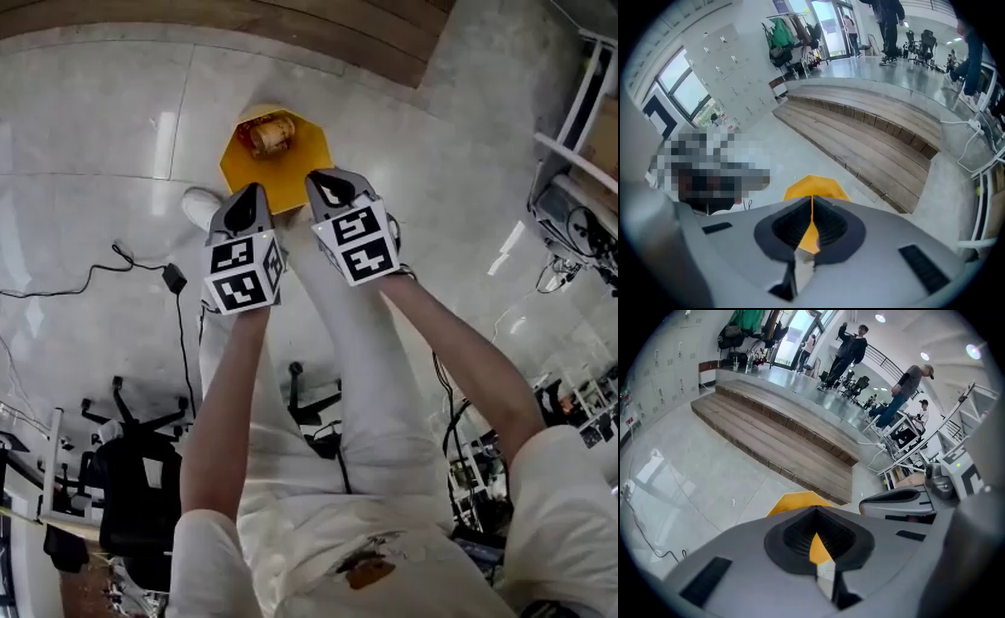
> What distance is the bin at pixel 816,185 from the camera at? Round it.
32cm
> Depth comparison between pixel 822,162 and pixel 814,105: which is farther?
pixel 814,105
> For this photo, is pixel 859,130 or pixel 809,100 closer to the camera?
pixel 859,130
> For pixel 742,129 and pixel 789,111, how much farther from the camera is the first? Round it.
41cm
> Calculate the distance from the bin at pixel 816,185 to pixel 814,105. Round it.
88cm
